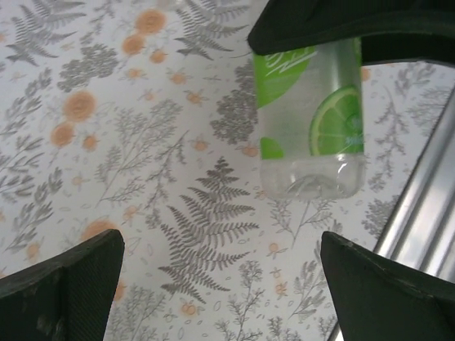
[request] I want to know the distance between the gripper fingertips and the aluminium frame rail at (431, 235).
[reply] approx. 28.5 cm
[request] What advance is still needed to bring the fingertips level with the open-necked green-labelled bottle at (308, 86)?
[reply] approx. 7.1 cm
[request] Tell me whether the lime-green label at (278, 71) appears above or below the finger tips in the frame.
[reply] above
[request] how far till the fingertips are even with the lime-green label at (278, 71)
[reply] approx. 8.5 cm
